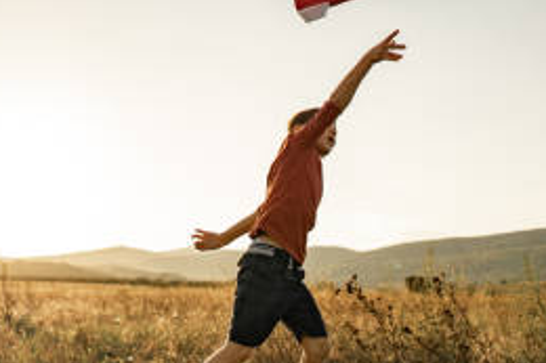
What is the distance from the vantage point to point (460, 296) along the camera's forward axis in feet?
24.9

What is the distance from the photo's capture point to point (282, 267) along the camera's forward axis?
4.33 m

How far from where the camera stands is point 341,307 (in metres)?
8.85

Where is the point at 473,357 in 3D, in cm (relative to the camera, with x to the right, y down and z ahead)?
(203, 179, 650)

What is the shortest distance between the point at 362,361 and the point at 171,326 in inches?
133

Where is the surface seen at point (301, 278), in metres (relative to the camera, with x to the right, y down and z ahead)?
(0.20, 0.66, 4.46)

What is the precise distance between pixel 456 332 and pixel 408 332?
1.69ft

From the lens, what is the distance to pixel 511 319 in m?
7.08

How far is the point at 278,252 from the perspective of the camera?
435cm

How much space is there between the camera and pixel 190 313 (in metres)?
10.8

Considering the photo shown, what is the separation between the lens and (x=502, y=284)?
7378mm

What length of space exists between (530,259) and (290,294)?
12.1ft

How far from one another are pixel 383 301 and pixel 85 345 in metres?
3.82

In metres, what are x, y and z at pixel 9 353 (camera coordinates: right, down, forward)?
(-2.82, 1.87, 7.20)

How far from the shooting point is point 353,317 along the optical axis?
8.36 meters

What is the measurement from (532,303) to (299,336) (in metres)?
3.40

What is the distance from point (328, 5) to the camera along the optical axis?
15.9 feet
